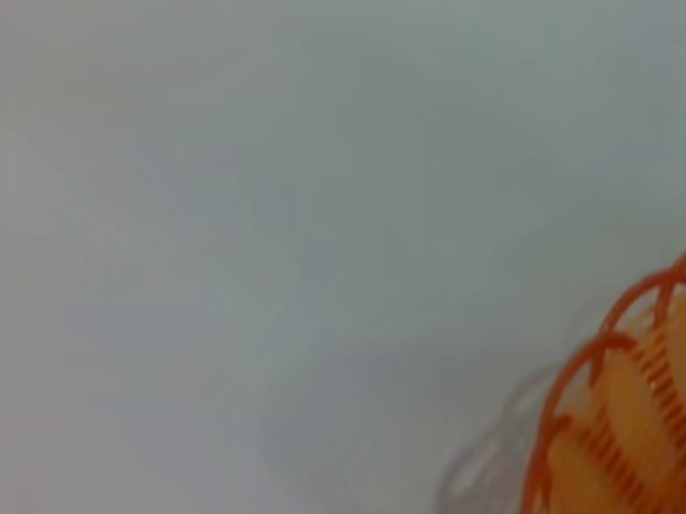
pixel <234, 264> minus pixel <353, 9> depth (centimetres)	-8.5
